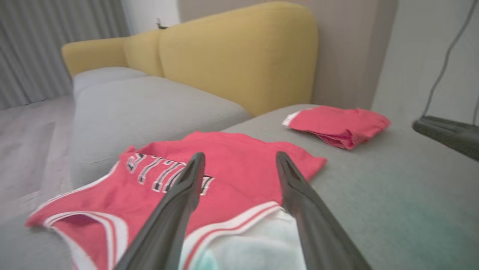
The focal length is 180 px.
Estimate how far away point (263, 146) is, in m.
0.329
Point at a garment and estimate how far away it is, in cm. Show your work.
Position in the image: (345, 128)
Edges: (288, 115), (376, 133)
Span in the image = √((376 - 288)² + (133 - 115)²) = 90 px
True span ≈ 16.7 cm
Depth = focal length · true span / span in the image = 180 · 16.7 / 90 = 33.4 cm
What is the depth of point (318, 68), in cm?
80.6
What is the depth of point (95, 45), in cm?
196.6
